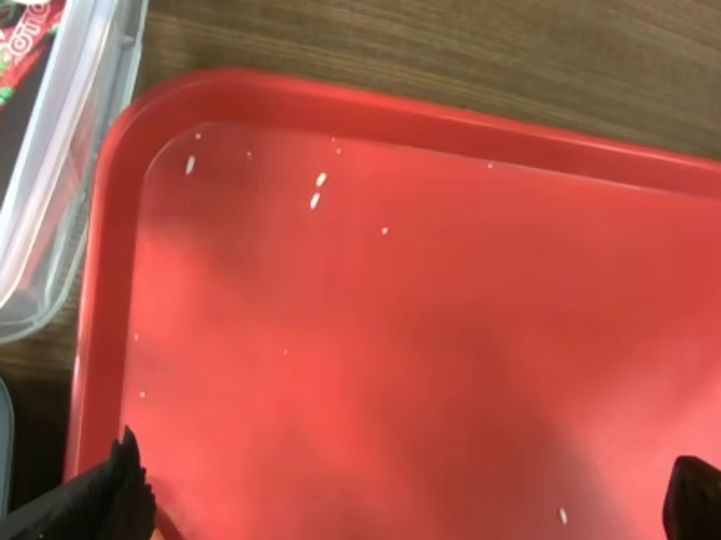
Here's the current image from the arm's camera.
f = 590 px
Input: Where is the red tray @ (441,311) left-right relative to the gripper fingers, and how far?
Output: 1.4 cm right
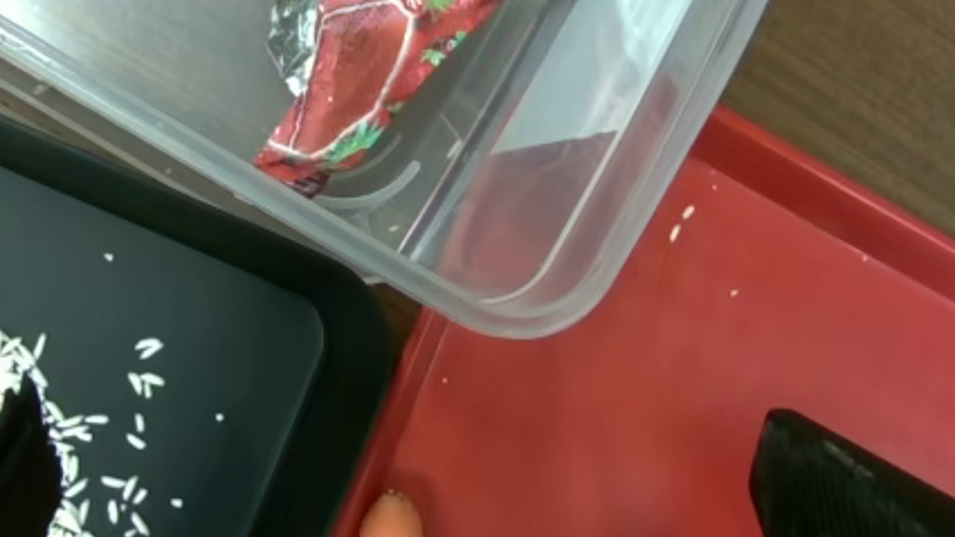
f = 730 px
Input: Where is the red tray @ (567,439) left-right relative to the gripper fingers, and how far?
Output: 5.3 cm right
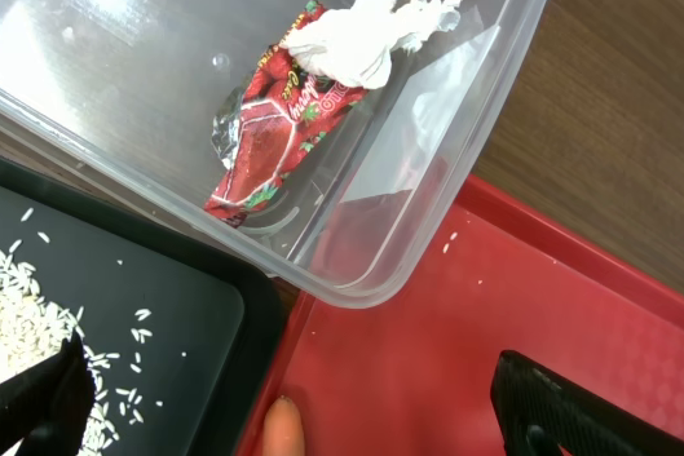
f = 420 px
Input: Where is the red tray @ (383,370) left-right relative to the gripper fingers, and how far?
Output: 5.1 cm right
